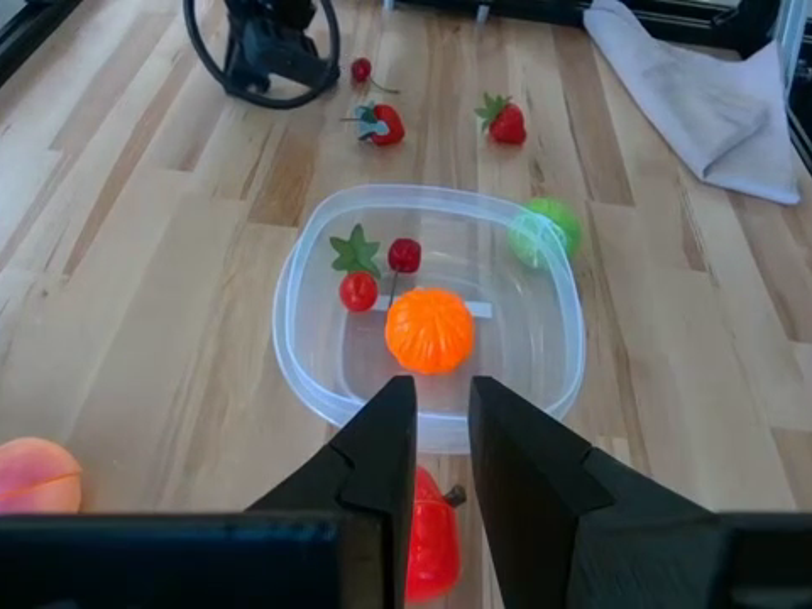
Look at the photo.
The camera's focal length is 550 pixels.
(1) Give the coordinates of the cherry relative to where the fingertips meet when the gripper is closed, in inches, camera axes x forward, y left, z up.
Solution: (10.0, 0.3, 2.2)
